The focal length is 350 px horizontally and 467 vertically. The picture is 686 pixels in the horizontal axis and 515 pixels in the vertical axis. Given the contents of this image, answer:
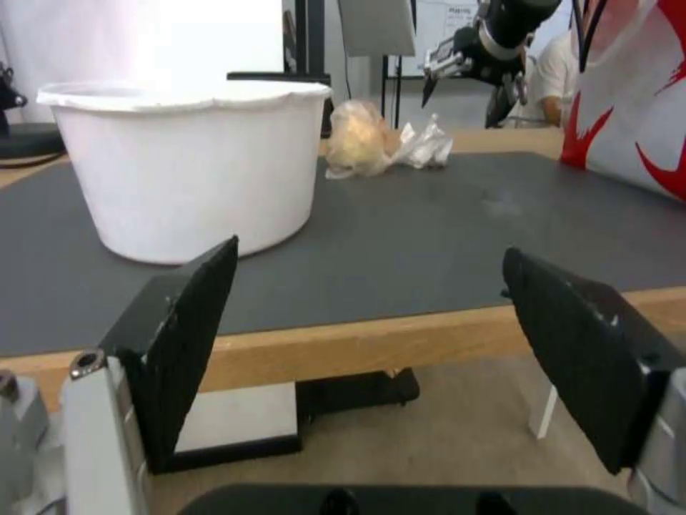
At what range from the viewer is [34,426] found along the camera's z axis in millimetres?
73

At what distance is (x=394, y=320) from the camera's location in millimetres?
223

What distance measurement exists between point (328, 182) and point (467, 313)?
26.4cm

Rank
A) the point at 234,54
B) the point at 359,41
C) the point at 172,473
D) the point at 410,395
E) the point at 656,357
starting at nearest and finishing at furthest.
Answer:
the point at 656,357, the point at 234,54, the point at 172,473, the point at 410,395, the point at 359,41

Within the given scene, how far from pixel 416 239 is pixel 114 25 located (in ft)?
2.462

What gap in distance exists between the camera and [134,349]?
0.076 m

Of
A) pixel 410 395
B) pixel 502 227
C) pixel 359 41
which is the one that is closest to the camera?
pixel 502 227

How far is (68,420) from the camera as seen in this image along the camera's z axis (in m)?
0.064

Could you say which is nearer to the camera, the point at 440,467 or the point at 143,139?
the point at 143,139

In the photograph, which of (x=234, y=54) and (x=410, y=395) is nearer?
(x=234, y=54)

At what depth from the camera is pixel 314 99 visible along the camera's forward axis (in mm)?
269

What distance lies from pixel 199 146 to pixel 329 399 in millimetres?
1100

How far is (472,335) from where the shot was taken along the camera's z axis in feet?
0.741

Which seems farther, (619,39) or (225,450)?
(225,450)

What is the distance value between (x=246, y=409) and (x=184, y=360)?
3.546ft

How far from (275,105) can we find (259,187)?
0.046 metres

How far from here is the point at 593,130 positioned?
49.3 cm

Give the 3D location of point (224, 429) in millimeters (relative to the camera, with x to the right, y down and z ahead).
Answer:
(-373, 404, 1090)

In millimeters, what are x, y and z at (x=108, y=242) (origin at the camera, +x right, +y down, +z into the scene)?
(-187, -10, 276)

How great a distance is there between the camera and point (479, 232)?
1.067ft

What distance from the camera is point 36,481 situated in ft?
0.228

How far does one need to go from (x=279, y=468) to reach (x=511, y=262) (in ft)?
3.630

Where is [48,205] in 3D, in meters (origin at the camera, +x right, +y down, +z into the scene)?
(-0.310, -0.042, 0.362)
